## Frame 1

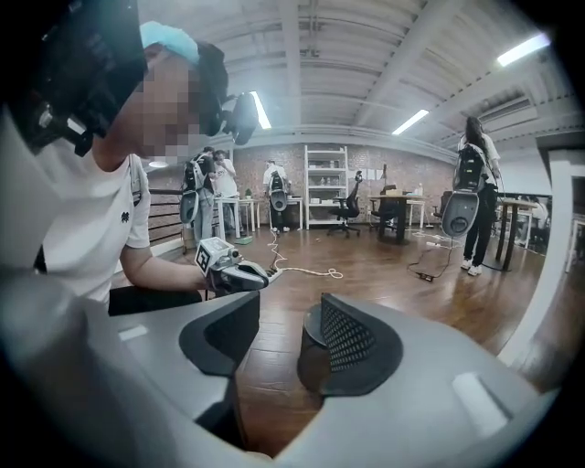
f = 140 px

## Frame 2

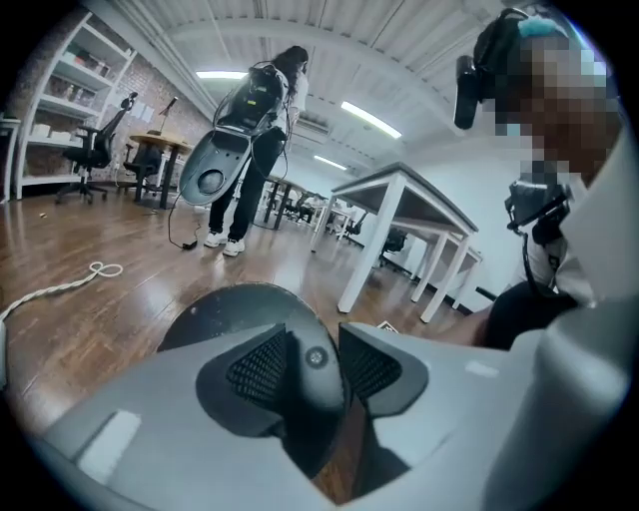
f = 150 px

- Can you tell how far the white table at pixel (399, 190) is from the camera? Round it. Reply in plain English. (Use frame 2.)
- The depth is 0.5 m.
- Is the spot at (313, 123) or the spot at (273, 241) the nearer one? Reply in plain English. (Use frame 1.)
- Going with the spot at (273, 241).
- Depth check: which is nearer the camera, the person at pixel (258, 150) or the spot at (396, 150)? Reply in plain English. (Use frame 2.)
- The closer one is the person at pixel (258, 150).
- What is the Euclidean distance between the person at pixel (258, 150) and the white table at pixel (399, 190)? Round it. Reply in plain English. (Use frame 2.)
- Looks like 0.7 m.
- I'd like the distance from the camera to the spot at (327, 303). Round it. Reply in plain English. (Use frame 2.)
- 0.7 m, roughly.
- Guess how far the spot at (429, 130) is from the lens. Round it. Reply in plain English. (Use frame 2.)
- Roughly 1.9 m from the viewpoint.
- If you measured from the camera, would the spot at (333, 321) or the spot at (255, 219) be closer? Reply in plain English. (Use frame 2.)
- The spot at (333, 321) is nearer the lens.
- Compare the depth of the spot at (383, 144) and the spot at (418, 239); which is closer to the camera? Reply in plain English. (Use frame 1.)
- Pretty sure it's the spot at (418, 239).
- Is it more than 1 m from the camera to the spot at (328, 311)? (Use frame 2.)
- No
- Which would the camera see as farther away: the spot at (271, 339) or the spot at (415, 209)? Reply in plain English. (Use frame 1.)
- The more distant is the spot at (415, 209).
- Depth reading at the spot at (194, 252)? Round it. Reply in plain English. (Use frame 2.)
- The depth is 0.7 m.
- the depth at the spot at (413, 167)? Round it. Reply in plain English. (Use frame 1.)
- The depth is 3.2 m.
